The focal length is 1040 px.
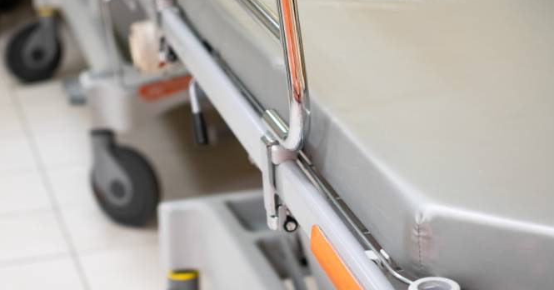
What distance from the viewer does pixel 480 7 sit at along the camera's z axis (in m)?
1.82

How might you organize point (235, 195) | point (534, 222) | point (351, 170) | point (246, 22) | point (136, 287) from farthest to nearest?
point (136, 287) > point (235, 195) > point (246, 22) > point (351, 170) > point (534, 222)

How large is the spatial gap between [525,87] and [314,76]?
31cm

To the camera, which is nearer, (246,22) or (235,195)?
(246,22)

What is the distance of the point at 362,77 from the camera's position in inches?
61.7

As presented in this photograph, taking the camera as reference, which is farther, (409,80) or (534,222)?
(409,80)

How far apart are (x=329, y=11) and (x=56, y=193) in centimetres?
148

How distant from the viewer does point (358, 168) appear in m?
1.37

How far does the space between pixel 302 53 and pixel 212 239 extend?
0.78 metres

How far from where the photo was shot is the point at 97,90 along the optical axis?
9.20 ft

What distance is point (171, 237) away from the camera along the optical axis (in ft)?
6.82

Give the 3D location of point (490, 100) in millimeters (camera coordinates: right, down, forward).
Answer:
(303, -63, 1496)

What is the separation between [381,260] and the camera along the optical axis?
129 cm

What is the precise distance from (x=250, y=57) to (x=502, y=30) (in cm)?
42

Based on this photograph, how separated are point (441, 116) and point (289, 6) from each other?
274 mm

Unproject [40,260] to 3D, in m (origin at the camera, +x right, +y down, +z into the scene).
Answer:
(-0.62, 0.30, 2.70)

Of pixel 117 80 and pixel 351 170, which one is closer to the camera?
pixel 351 170

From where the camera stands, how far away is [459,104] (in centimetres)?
148

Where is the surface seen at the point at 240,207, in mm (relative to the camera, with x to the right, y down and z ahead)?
(-75, 129, 2135)

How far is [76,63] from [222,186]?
116 cm

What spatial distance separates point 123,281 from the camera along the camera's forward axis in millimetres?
2618

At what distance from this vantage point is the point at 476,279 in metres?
1.21

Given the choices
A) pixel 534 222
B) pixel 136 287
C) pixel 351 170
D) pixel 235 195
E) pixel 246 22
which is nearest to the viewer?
pixel 534 222
